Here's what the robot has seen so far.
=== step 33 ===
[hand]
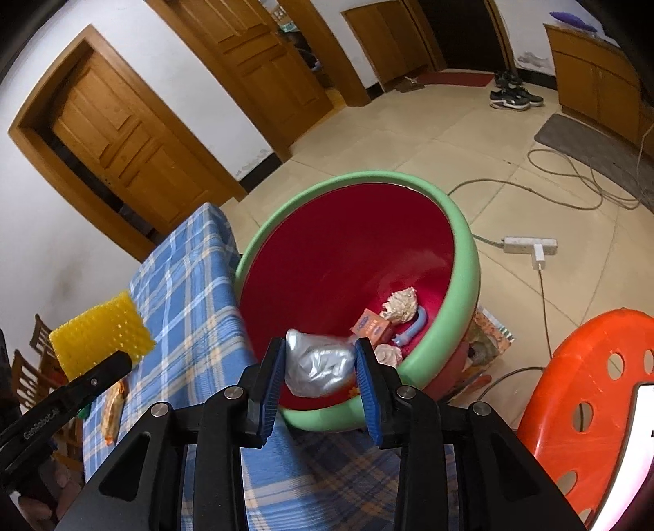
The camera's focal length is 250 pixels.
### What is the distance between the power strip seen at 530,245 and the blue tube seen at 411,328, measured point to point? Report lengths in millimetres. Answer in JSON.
{"estimate_mm": 527}

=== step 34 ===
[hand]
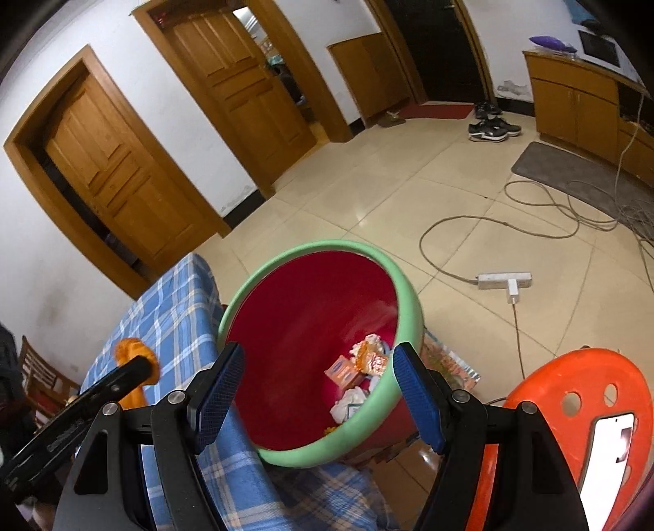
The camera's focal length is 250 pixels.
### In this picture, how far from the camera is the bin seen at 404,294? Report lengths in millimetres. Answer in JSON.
{"estimate_mm": 189}

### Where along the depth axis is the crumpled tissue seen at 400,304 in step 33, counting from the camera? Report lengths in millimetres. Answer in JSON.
{"estimate_mm": 380}

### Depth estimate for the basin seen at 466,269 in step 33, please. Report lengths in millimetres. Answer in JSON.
{"estimate_mm": 126}

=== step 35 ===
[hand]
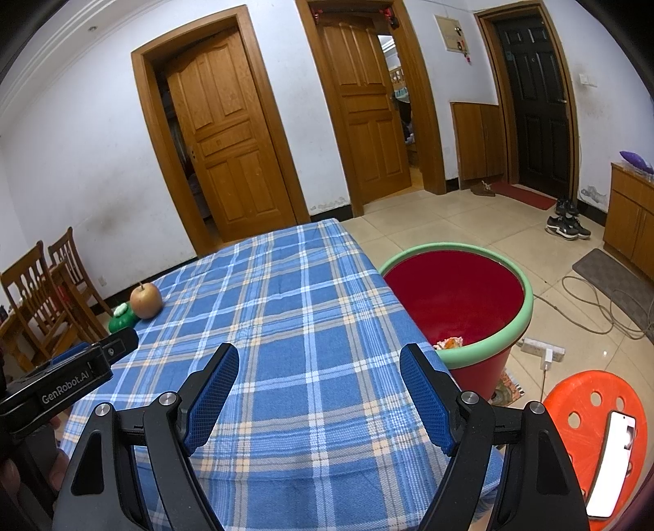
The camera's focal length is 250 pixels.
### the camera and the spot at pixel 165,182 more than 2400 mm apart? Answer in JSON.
{"estimate": false}

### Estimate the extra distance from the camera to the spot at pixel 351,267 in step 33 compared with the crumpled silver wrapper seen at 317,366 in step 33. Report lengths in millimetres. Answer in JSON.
{"estimate_mm": 247}

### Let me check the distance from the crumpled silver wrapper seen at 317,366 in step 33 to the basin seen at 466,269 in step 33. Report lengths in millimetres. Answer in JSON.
{"estimate_mm": 96}

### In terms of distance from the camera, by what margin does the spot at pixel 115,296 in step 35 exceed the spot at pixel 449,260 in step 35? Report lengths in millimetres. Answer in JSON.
{"estimate_mm": 1487}

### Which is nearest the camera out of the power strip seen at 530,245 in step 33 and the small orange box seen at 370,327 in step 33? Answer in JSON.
{"estimate": "small orange box"}

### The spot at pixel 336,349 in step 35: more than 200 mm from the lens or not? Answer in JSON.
{"estimate": true}

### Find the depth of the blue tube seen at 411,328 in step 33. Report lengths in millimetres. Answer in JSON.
{"estimate_mm": 371}

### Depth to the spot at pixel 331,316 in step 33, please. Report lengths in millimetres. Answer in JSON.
{"estimate_mm": 385}

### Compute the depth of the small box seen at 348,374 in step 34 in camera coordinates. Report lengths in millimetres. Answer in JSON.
{"estimate_mm": 399}

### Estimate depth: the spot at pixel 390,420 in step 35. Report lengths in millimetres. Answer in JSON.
{"estimate_mm": 175}

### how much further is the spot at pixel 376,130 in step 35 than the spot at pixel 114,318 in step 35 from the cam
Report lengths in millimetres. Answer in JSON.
{"estimate_mm": 1656}

